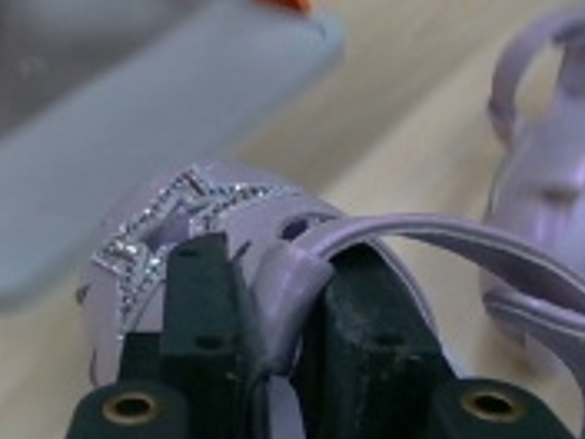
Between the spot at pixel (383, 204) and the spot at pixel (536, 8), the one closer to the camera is the spot at pixel (383, 204).
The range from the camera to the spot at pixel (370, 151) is 328 millimetres.
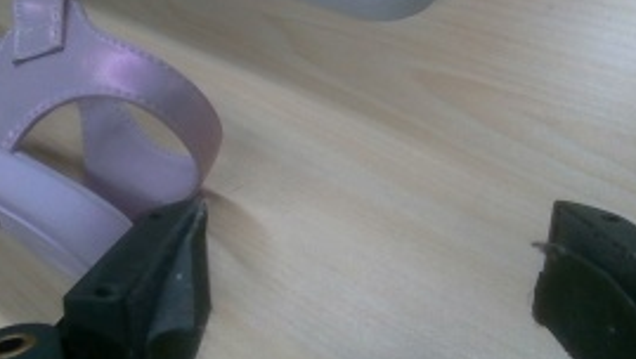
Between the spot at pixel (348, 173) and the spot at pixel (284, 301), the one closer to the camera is the spot at pixel (284, 301).
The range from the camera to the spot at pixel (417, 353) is 135 millimetres.
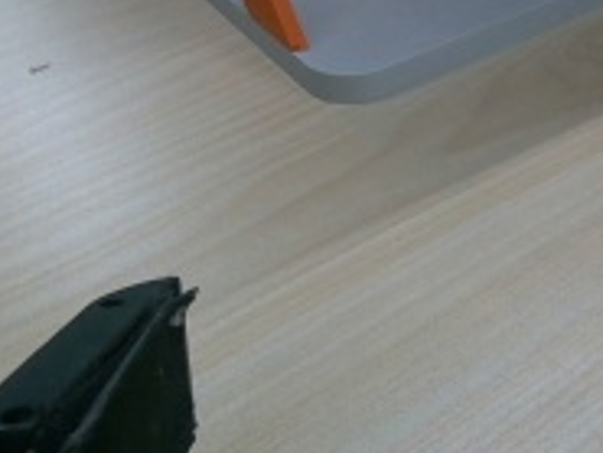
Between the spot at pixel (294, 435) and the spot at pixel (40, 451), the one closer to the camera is the spot at pixel (40, 451).
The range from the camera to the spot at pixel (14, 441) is 66 millimetres.
